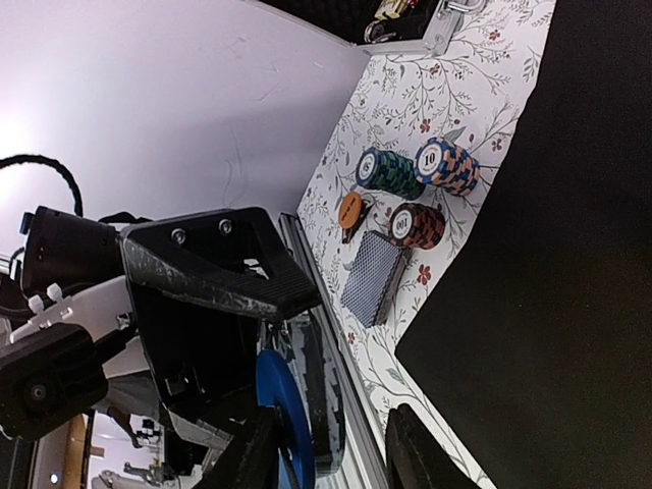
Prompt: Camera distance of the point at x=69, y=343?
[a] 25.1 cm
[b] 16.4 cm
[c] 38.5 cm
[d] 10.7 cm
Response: d

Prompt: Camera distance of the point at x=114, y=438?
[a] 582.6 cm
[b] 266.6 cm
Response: b

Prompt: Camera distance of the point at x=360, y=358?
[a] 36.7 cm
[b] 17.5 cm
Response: a

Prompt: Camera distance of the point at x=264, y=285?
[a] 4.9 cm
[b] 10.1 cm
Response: b

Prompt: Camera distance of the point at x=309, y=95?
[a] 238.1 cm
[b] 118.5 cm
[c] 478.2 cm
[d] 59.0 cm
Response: d

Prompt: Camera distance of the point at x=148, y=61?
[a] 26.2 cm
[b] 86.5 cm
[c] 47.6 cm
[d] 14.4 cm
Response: c

